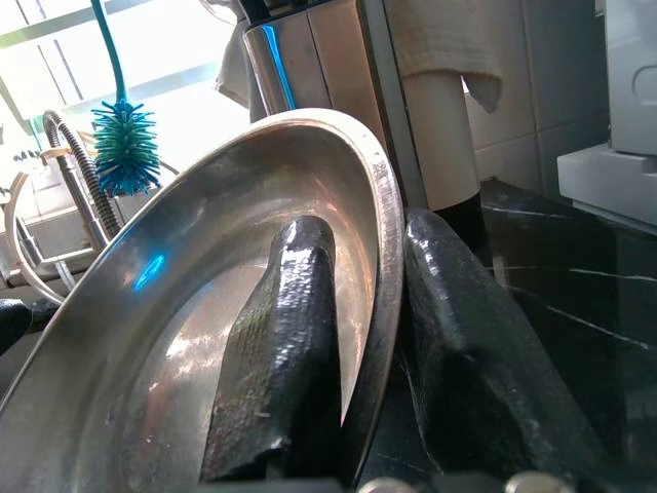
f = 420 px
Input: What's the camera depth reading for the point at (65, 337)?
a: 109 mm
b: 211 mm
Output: b
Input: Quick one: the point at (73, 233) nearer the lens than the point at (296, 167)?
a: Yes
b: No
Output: b
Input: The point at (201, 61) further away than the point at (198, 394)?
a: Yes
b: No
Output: a
